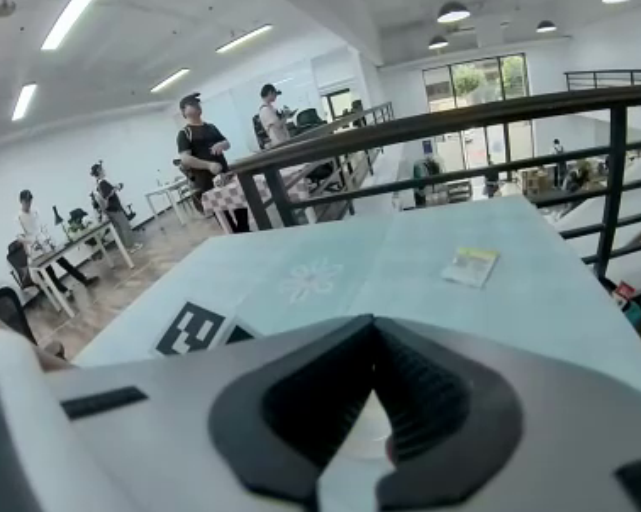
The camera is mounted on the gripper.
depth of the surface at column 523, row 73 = 3.607 m.
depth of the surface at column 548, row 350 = 0.258 m.
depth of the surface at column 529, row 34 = 3.109 m.
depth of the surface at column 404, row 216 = 0.710 m.
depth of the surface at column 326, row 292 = 0.554 m.
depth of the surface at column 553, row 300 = 0.303 m.
